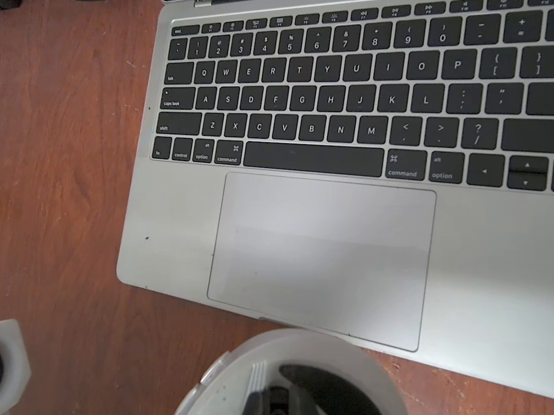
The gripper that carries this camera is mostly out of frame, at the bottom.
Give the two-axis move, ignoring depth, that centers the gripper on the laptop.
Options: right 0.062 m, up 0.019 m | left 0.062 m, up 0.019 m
right 0.062 m, up 0.019 m

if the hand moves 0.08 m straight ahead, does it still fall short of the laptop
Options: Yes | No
Yes

